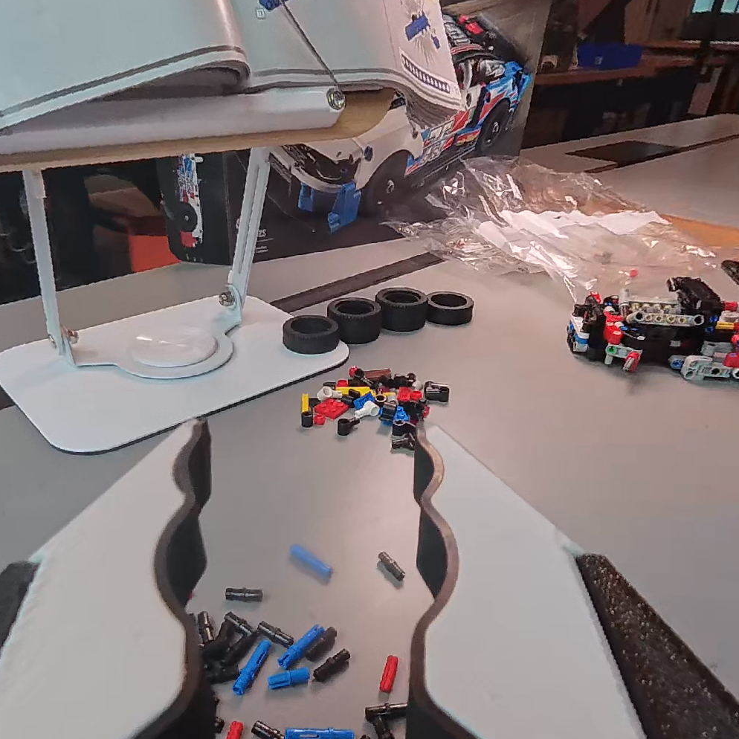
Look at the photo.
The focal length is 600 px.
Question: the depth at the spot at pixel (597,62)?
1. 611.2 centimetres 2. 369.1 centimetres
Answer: 2.

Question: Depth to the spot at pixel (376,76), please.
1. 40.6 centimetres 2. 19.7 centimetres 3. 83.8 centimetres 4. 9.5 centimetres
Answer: 1.

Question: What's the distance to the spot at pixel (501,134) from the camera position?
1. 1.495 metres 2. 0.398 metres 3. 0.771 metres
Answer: 3.

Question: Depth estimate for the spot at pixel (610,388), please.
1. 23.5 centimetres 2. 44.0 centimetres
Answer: 2.

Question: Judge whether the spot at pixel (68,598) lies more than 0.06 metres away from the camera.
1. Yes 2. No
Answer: 1.

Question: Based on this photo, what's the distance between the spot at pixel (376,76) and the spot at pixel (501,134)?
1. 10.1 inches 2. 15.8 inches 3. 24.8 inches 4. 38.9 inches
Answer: 2.

